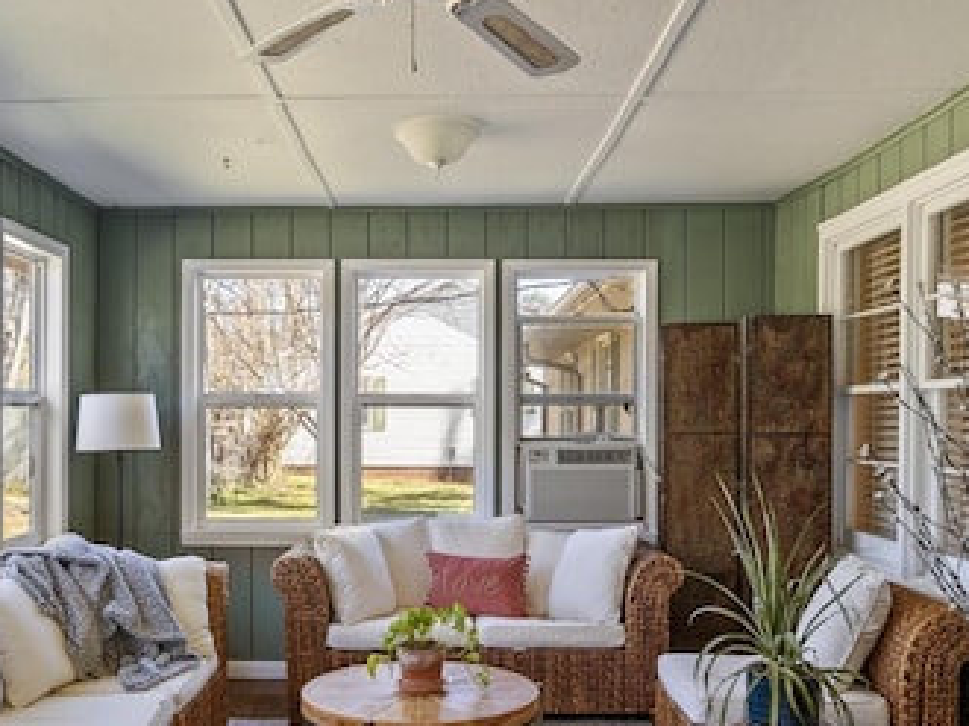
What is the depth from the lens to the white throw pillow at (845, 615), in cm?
334.2
